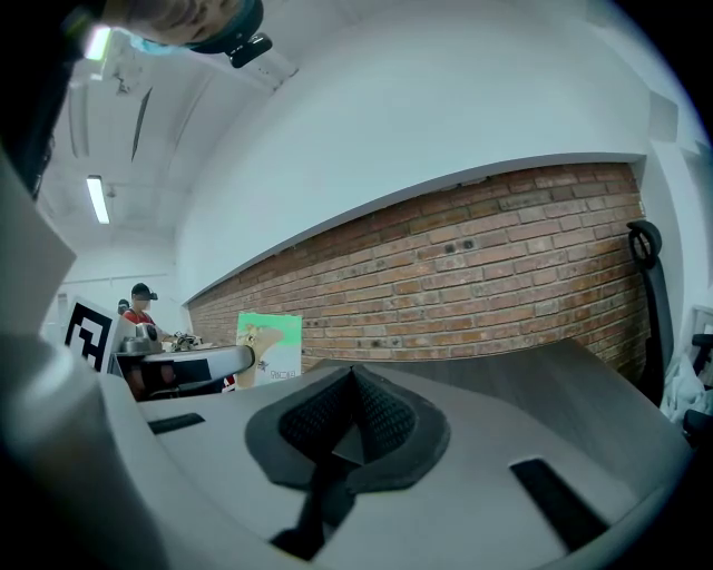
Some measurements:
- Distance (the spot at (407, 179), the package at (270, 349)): 61.3 centimetres
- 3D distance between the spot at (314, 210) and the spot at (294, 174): 26.5 centimetres
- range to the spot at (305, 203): 72.1 centimetres
